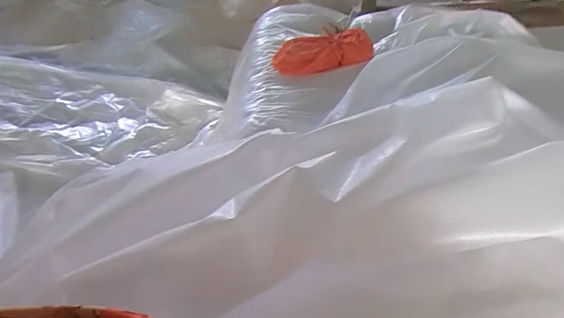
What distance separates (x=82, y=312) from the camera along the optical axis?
0.22 m

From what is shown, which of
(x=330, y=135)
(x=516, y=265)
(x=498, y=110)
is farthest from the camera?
(x=330, y=135)

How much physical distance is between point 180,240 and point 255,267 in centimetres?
6.6

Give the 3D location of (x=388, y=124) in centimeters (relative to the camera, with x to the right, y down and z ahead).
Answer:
(8.9, -2.9, 29.4)

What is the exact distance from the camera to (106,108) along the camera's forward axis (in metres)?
1.58

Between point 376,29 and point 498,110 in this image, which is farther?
point 376,29

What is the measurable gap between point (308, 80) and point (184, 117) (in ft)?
2.61

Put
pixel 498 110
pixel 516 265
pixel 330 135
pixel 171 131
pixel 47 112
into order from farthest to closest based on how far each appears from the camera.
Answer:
pixel 47 112 → pixel 171 131 → pixel 330 135 → pixel 498 110 → pixel 516 265

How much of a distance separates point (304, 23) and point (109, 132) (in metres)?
0.90

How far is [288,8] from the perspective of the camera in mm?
1089

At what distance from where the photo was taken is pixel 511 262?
24.8cm

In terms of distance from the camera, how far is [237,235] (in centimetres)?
28.8

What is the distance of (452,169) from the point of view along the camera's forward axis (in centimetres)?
26.1

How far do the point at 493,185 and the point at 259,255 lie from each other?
0.18m

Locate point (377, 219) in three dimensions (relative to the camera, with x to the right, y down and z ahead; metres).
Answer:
(0.071, 0.045, 0.263)

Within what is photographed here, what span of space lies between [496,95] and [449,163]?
73mm

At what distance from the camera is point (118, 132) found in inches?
56.65

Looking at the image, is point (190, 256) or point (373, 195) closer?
point (373, 195)

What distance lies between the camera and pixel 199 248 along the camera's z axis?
294mm

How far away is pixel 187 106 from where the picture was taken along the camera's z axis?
1509 millimetres

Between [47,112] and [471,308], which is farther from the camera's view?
[47,112]

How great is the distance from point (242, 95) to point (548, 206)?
741 mm

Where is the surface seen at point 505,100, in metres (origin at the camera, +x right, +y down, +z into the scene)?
(0.178, -0.047, 0.283)
